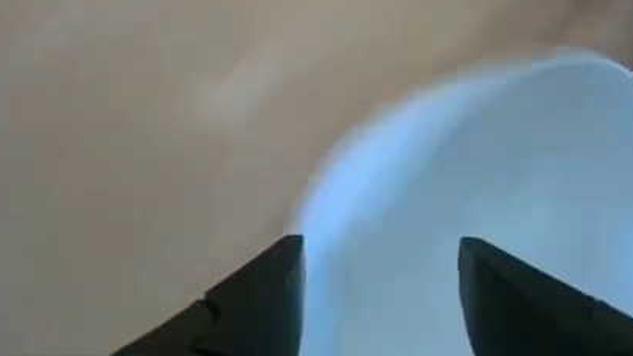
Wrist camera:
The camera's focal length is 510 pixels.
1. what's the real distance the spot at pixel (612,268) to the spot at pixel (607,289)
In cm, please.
Roughly 0.8 centimetres in a straight line.
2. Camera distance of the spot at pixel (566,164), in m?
0.176 metres or so.
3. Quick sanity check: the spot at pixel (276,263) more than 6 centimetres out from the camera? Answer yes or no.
Yes
